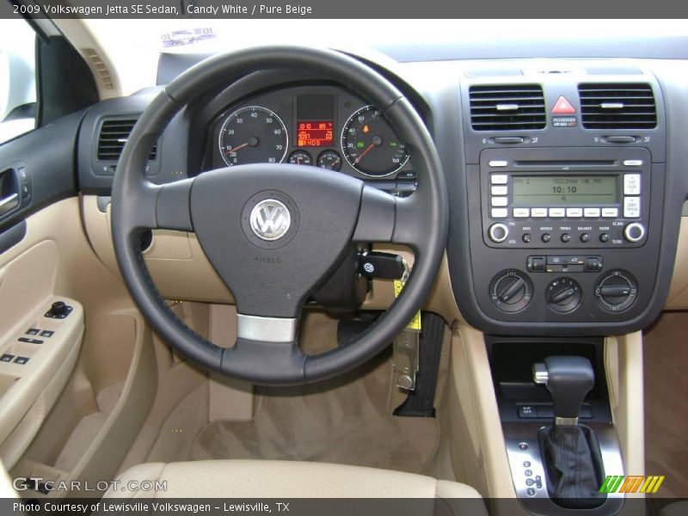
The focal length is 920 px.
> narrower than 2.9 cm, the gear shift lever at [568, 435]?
no
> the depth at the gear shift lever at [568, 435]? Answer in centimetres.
118.0 cm
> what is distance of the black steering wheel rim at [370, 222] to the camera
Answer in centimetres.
102.3 cm
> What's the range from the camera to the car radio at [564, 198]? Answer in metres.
1.153 m
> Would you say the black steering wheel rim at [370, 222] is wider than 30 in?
no
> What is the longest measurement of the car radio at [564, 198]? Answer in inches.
8.2 in
